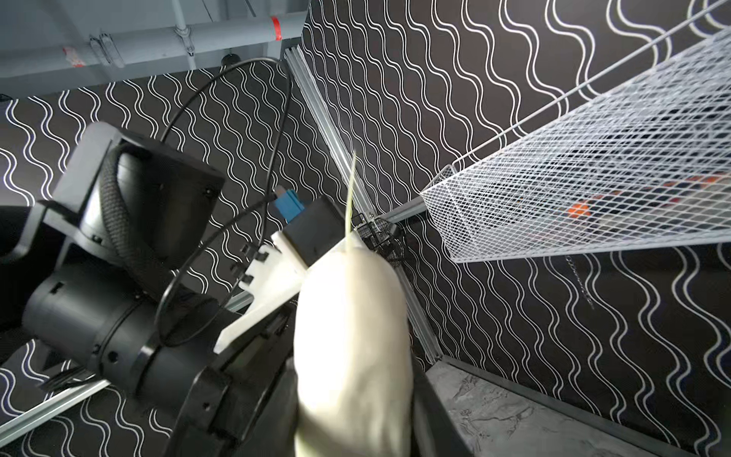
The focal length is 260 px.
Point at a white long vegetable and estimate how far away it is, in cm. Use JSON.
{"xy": [353, 336], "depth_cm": 6.8}
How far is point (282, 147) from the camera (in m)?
0.724
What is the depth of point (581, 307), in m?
0.378
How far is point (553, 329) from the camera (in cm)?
42.8
